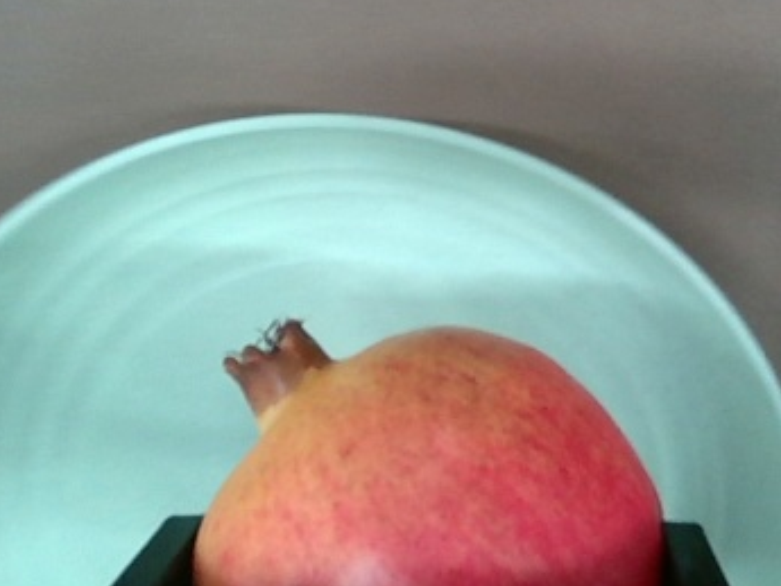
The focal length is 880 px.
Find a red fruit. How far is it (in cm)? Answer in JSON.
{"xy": [431, 544], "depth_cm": 12.3}
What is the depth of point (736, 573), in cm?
22.8
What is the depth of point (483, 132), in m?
0.213
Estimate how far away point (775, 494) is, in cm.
21.7
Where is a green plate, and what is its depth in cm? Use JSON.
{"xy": [57, 410], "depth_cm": 21.6}
